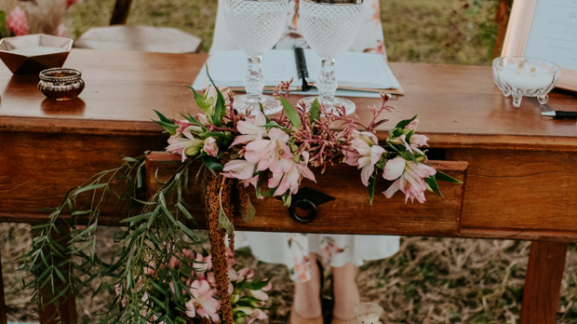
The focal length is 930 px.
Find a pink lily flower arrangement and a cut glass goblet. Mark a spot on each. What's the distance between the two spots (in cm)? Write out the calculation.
Pink lily flower arrangement: at (299, 147), depth ≈ 123.6 cm
Cut glass goblet: at (329, 35), depth ≈ 132.2 cm
Offset across the image ≈ 16.4 cm
Depth offset = 132.2 - 123.6 = 8.6 cm
Total distance = √(offset across the image² + depth offset²) = √(16.4² + 8.6²) = 18.5 cm
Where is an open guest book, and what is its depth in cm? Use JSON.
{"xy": [303, 71], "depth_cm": 151.0}
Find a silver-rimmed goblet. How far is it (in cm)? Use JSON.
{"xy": [255, 35], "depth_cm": 133.2}
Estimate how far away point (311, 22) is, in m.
1.316
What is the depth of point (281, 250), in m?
2.084
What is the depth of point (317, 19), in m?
1.307
